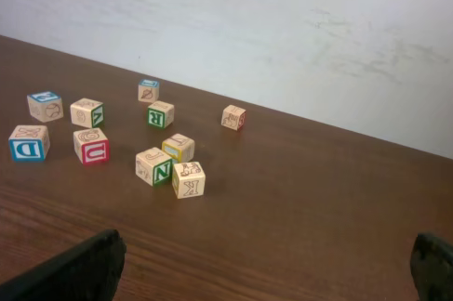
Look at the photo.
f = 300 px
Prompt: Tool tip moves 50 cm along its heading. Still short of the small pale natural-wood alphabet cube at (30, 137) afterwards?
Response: no

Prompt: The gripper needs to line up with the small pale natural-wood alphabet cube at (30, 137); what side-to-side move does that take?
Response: 26.6 cm left

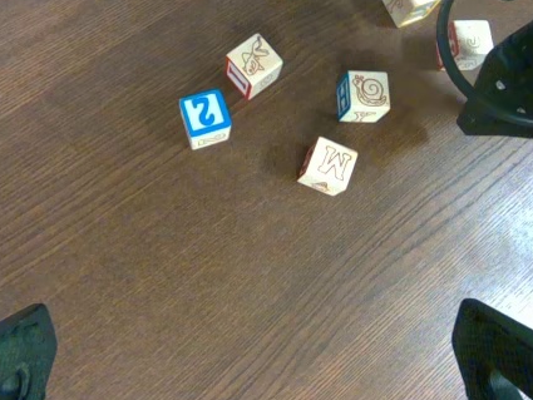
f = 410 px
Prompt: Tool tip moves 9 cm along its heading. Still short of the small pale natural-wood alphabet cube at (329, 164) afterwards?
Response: yes

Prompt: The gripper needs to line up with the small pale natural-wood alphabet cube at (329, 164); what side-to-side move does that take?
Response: 5.1 cm right

